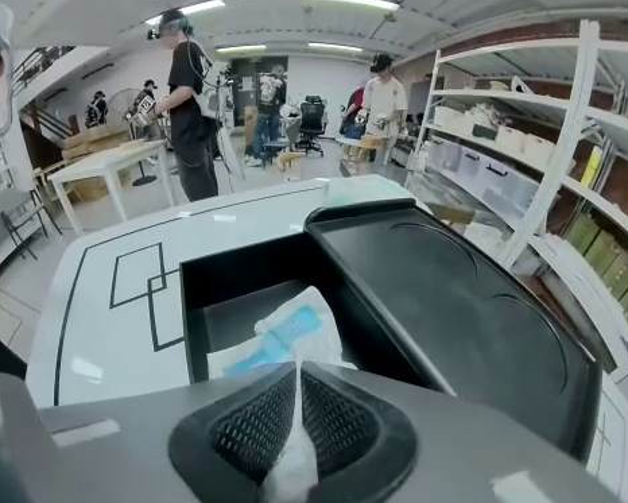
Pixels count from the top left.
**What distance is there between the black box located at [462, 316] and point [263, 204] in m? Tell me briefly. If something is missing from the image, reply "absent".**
0.3 m or so.

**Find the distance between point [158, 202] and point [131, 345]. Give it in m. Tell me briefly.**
~2.6 m

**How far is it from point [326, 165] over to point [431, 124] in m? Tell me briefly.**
roughly 2.0 m

